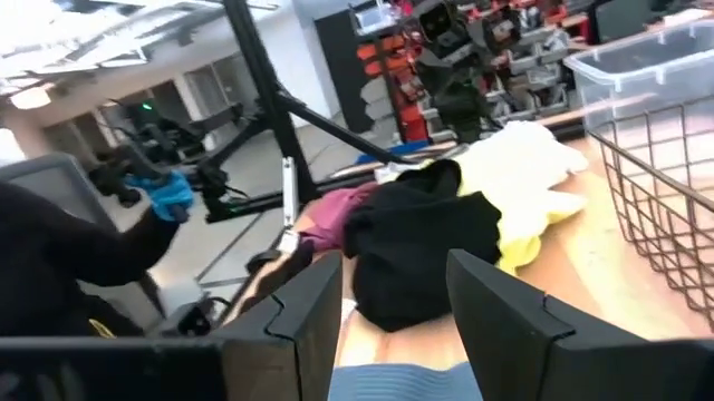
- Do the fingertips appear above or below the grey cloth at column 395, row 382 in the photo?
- above
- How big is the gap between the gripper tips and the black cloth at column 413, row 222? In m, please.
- 0.264 m
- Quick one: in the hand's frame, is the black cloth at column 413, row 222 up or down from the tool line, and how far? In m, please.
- down: 0.093 m
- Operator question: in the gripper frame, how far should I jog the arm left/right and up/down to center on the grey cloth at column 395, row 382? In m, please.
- right: 0.017 m, down: 0.171 m
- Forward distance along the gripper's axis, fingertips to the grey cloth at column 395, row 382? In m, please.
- 0.115 m
